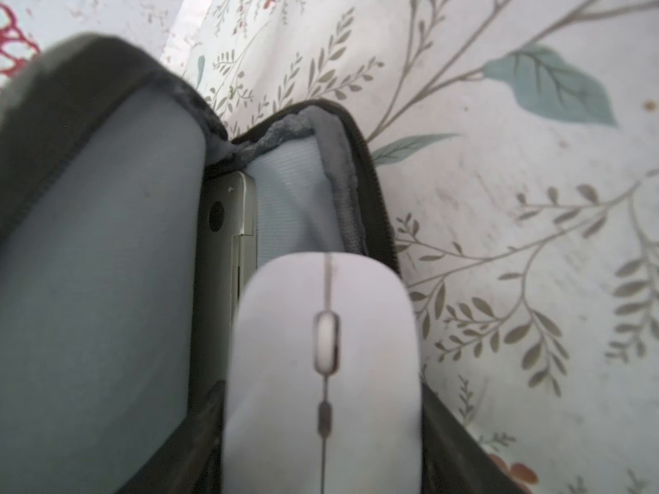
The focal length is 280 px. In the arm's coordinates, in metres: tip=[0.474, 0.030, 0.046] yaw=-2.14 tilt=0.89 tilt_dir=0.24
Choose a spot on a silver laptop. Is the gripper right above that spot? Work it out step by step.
Silver laptop: pixel (241, 213)
Going straight down, the gripper lands at: (321, 401)
Offset right in the picture ≈ -0.053 m
Offset up in the picture ≈ 0.068 m
Picture right, in the arm's axes = (cos(yaw), sin(yaw)) = (cos(-2.14), sin(-2.14)) = (-0.539, -0.842)
Picture up, in the arm's axes = (-sin(yaw), cos(yaw)) = (0.842, -0.539)
Move = offset right · picture right + offset up · picture up = -0.053 · (-0.539, -0.842) + 0.068 · (0.842, -0.539) = (0.086, 0.008) m
Goal = tip + move = (0.474, 0.030) + (0.086, 0.008) = (0.560, 0.038) m
Length of the move = √(0.086² + 0.008²) = 0.086 m
Lined up (within 0.02 m)? 0.086 ≥ 0.02, so no
